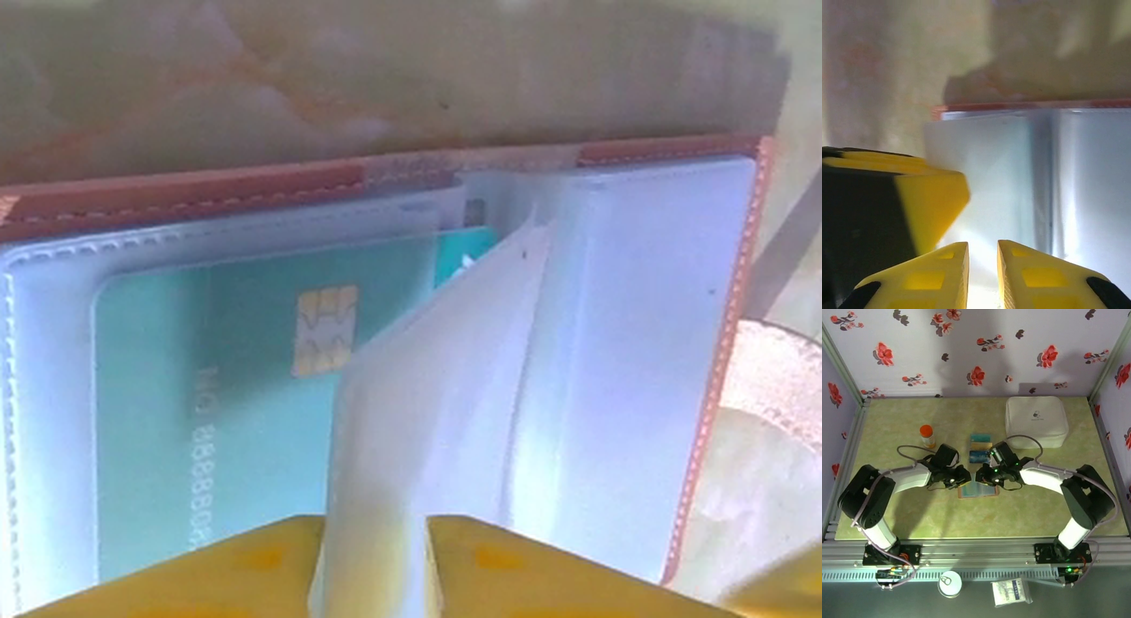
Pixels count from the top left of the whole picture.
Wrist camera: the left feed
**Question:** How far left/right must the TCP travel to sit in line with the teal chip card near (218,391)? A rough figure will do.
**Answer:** 2cm to the left.

